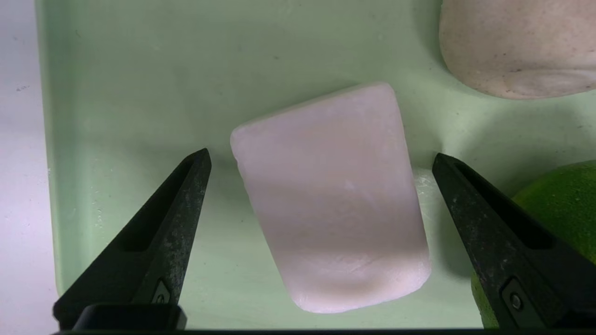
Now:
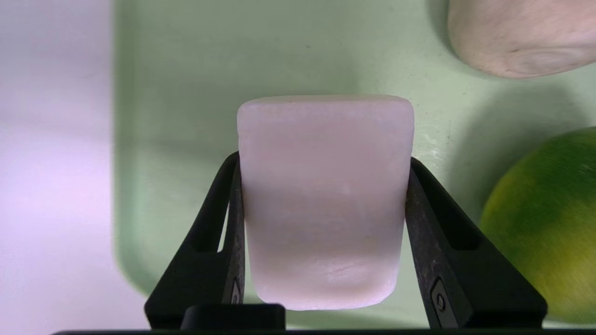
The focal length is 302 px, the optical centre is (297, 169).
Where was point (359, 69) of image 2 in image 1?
[337, 84]
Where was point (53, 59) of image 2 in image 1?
out of view
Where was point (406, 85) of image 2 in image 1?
hidden
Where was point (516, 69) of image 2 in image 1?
[518, 90]
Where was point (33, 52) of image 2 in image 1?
out of view
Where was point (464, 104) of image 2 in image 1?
[458, 126]
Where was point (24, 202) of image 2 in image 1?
out of view
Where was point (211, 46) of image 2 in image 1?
[166, 56]
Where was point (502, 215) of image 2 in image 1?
hidden
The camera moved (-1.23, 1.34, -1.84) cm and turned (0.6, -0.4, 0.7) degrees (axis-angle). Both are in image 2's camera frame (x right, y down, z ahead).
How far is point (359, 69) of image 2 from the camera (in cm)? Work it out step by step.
Match in image 1: (337, 84)
Lens distortion: small
With the camera's turn undone = (337, 84) rotated by (-0.6, 0.4, -0.7) degrees = (338, 87)
Disparity in x = 338 - 359 = -21 px
Pixels from centre = 338 - 297 = 41 px
Depth = (focal length · move right - pixels from centre · move ahead) / disparity = (302 · (-1.23) - 41 · (-1.84)) / (-21) = (-371.46 - (-75.44)) / (-21) = -296.02 / (-21) = 14.1 cm
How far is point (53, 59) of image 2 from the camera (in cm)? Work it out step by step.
Match in image 1: out of view, so can't triangulate
Depth ≈ 14.3 cm
